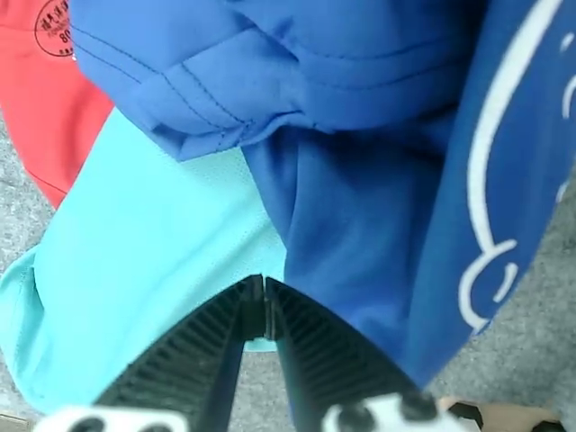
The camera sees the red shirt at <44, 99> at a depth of 18.6 centimetres.
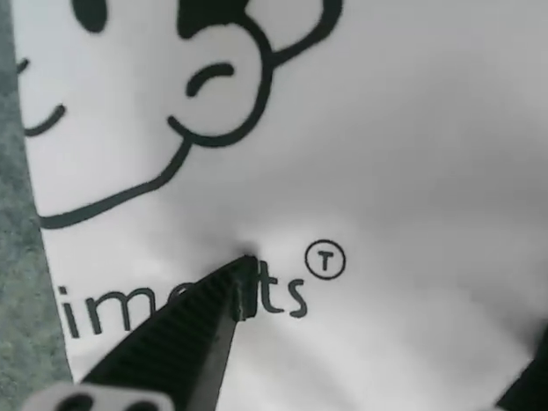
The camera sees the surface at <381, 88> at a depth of 11.6 centimetres.
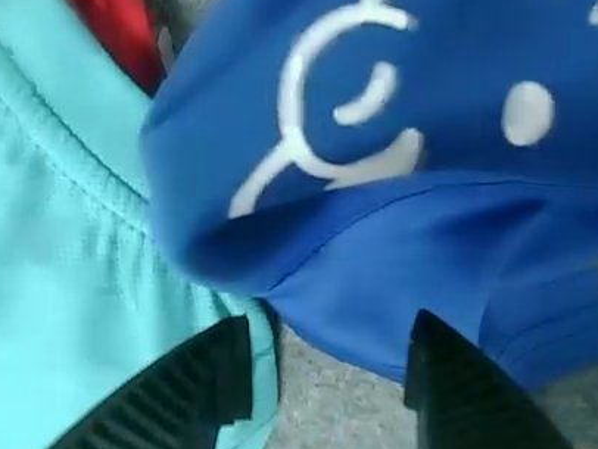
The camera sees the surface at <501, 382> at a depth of 10.9 centimetres.
